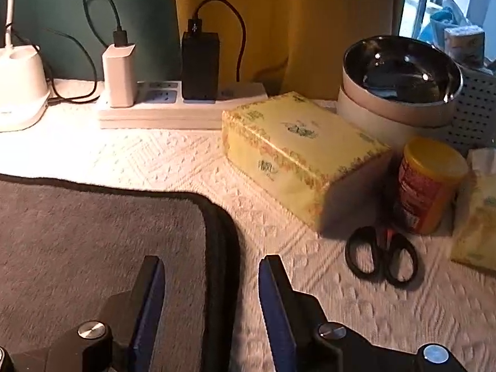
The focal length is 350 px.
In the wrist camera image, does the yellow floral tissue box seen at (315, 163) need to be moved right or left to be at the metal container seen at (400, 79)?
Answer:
right
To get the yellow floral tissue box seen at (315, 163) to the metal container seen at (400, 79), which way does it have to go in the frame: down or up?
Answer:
up
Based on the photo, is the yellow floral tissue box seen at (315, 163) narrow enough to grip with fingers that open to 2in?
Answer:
no
